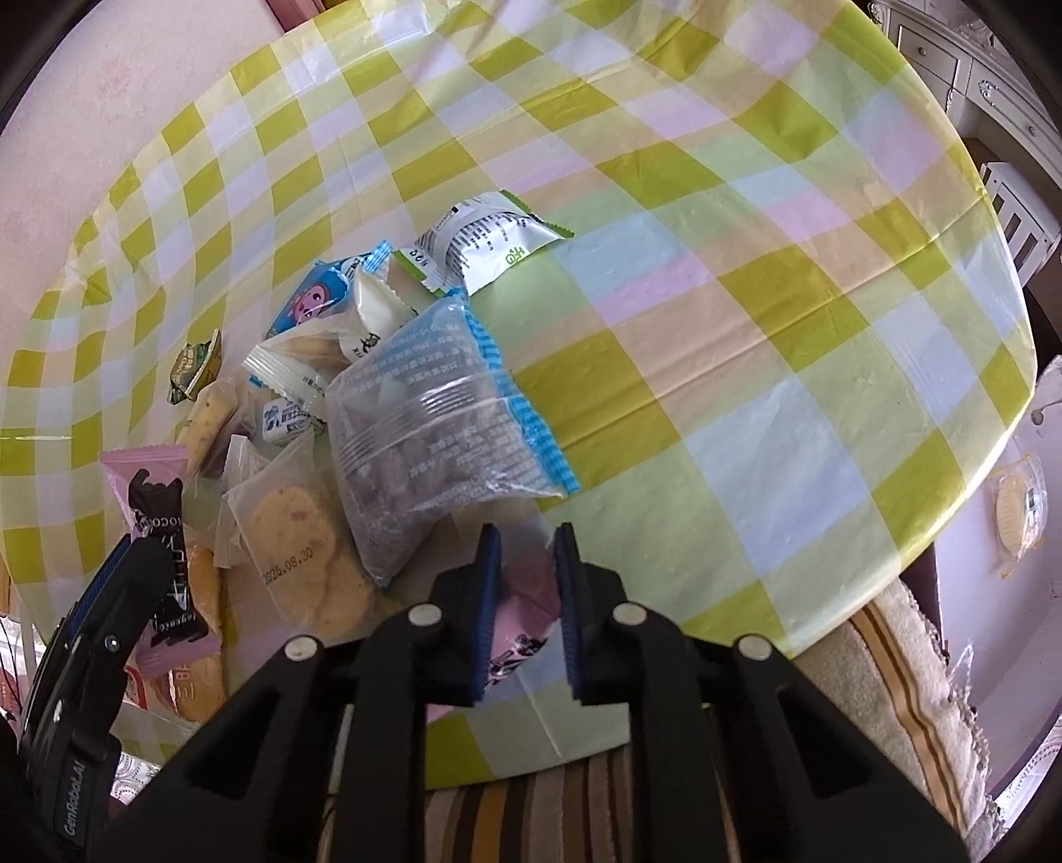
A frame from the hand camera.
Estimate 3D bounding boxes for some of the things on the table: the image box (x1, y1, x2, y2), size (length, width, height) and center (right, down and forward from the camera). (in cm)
- clear blue-edged snack bag: [325, 290, 579, 586], [7.6, 7.0, 4.6], [-3.6, 0.5, 13.5] cm

